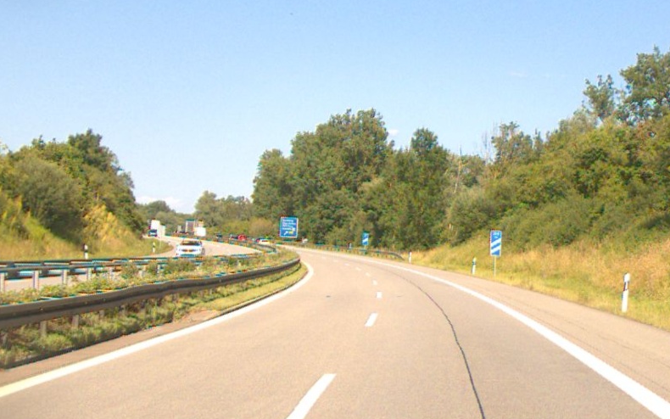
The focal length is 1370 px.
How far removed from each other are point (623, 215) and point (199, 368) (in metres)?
56.9

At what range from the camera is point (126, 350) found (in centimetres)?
2220

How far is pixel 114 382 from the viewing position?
55.2 feet

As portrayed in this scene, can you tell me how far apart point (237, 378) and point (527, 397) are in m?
4.27

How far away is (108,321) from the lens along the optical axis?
26.0 m

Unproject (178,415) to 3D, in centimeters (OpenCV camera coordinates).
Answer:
(-151, 190, 1345)

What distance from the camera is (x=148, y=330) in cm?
2772

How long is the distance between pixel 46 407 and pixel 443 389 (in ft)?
14.4

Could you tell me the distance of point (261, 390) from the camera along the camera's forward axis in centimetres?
1571

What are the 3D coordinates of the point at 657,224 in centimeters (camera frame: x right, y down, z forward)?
(1527, 64, 6377)

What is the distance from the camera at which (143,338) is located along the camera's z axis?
2529cm

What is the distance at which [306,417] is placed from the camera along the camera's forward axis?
43.1 ft

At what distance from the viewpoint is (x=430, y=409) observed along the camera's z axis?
44.5 feet

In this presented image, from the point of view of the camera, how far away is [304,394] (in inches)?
594

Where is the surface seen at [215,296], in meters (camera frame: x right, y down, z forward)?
(-3.28, 2.30, 38.61)
